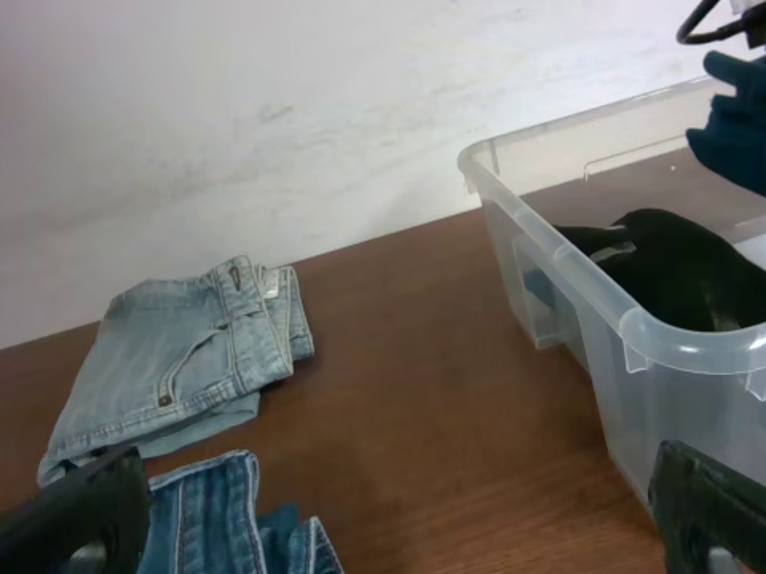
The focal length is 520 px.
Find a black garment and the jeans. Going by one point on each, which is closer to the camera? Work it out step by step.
Black garment: pixel (674, 263), depth ≈ 30.3 cm
Jeans: pixel (205, 337), depth ≈ 47.0 cm
Compare the depths: 30.3 < 47.0
Answer: black garment
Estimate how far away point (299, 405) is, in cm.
39.8
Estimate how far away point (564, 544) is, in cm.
25.3
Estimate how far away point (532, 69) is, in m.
0.57
